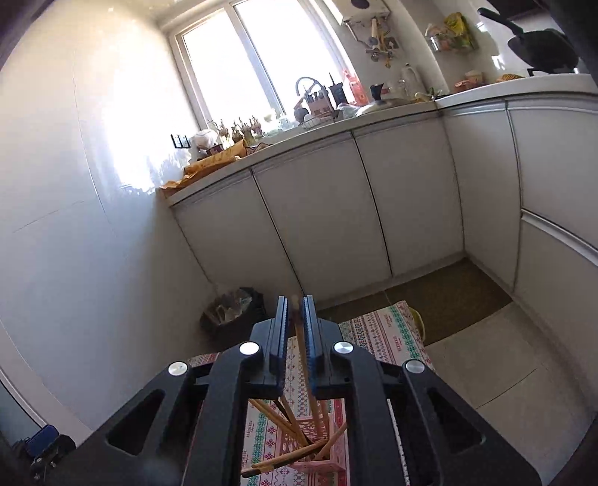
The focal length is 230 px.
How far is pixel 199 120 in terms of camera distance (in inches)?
52.27

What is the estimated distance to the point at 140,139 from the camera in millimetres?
756

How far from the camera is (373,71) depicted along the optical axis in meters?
1.043

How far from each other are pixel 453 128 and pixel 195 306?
124.9cm

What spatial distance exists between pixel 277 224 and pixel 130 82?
3.441 ft

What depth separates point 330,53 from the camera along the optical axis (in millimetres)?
1099

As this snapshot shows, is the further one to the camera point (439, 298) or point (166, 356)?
point (439, 298)

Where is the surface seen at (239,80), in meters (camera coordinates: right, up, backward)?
(-0.382, 1.142, -1.236)

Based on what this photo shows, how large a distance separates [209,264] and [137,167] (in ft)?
1.760

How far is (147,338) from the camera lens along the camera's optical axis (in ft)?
1.851

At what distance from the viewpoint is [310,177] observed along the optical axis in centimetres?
82.0

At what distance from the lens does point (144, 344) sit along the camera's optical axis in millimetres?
546

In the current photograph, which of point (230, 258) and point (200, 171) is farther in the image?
point (230, 258)

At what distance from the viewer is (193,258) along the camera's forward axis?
95.8cm

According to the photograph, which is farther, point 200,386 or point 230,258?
point 230,258

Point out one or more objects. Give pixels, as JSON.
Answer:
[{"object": "pink openwork holder", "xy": [318, 454]}]

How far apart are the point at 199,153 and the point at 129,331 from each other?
3.768 feet

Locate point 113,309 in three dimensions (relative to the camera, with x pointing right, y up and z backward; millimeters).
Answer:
(-511, -174, -481)
